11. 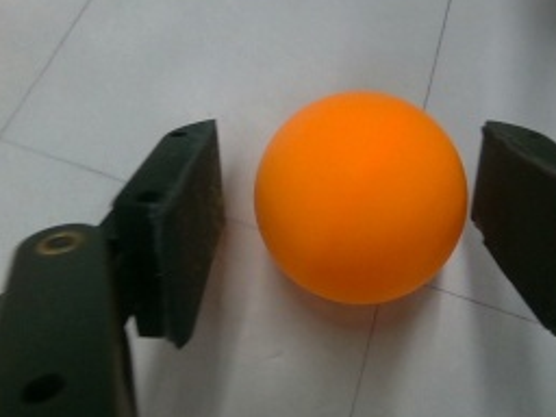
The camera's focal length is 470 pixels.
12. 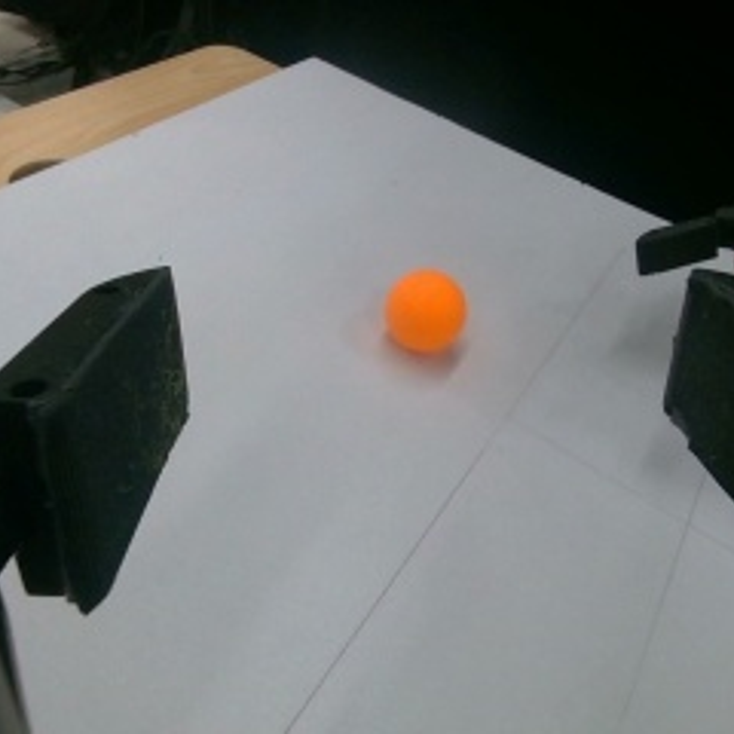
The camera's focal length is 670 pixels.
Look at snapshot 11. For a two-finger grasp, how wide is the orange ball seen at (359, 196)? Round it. In reality, the orange ball seen at (359, 196) is 4cm wide.
